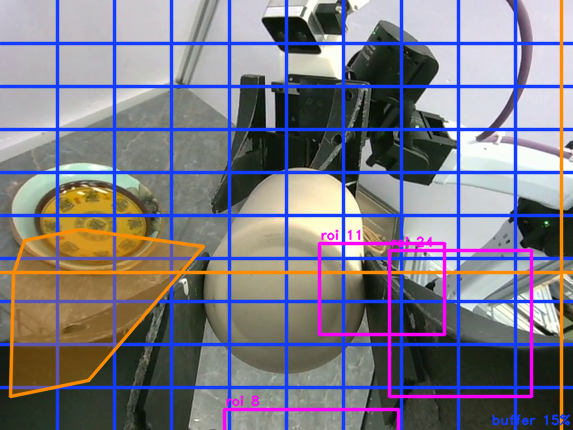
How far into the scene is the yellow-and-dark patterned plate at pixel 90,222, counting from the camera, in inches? 20.4
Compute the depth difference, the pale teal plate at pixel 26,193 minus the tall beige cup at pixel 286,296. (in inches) 14.1
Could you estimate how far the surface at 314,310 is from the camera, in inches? 5.1
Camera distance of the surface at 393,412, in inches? 4.0
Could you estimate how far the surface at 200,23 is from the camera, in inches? 32.1
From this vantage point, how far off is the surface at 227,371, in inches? 20.1
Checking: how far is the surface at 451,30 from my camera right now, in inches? 25.9
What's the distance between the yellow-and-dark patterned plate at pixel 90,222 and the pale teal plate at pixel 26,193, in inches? 3.5
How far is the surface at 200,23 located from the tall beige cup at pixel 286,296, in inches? 34.1
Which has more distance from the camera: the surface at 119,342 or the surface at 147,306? surface at 147,306
